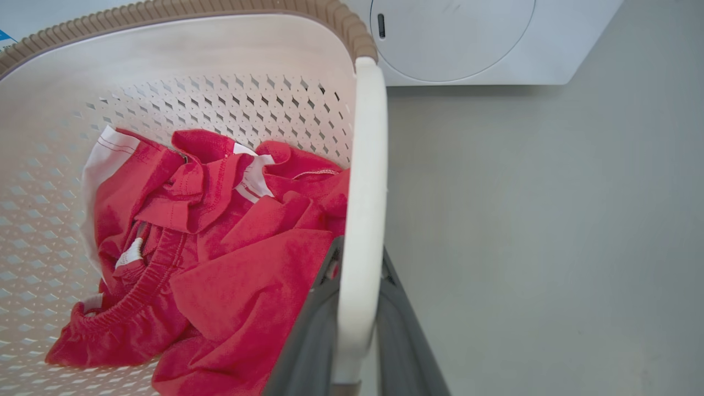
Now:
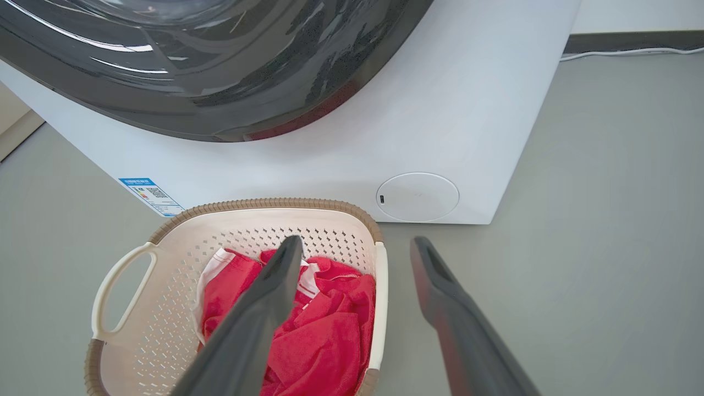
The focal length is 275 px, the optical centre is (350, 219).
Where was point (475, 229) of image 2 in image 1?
[541, 91]
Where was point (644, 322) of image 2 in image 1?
out of view
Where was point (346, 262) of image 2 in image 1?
[319, 150]
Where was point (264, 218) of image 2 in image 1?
[155, 57]
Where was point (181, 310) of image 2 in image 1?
[56, 226]
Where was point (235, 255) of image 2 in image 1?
[140, 141]
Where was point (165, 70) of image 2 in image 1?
out of view
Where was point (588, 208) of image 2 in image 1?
out of view
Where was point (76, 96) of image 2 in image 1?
out of view
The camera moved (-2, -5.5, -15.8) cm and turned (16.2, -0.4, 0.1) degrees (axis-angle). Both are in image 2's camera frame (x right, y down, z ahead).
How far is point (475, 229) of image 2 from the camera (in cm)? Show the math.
Same point in image 1: (541, 91)
Lens distortion: small
With the camera's turn undone = (541, 91) rotated by (-16.2, 0.4, -0.1) degrees = (528, 176)
Parallax in x = 528 − 475 = 53 px
Pixels from centre = 528 − 350 = 178 px
Depth = (focal length × move right − pixels from centre × move ahead) ÷ parallax = (275 × (-2) − 178 × (-15.8)) ÷ 53 = (-550 − (-2812.4)) ÷ 53 = 2262.4 ÷ 53 = 42.7 cm
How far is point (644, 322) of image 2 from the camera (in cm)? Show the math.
Same point in image 1: out of view, so can't triangulate
Depth ≈ 29.9 cm
